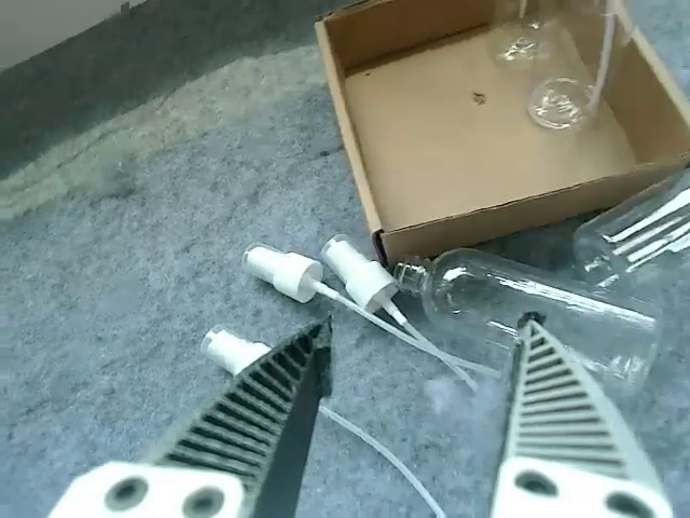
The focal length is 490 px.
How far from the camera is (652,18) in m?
0.291

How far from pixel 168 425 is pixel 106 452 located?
3.6 centimetres

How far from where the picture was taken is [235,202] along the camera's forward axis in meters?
0.301

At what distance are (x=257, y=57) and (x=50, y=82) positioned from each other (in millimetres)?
173

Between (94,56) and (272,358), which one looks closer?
(272,358)

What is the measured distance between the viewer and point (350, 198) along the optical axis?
28.7 cm

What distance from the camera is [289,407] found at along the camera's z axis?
0.101 m

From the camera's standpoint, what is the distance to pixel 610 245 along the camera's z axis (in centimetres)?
23.7

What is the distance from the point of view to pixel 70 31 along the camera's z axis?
0.396 m

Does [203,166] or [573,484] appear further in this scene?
[203,166]

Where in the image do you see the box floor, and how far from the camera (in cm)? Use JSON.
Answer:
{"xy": [485, 128], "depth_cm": 28.3}

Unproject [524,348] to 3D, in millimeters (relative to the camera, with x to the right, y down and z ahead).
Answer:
(42, 21, 113)

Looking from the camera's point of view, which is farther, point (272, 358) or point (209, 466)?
point (272, 358)

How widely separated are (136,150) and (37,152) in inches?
3.25

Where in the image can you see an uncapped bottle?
(522, 309)

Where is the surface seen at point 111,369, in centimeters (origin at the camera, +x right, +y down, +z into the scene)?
(-13.0, 6.3, 27.4)

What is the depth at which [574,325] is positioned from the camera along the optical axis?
20.2cm

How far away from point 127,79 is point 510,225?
11.71 inches

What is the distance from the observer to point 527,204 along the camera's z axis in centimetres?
22.5
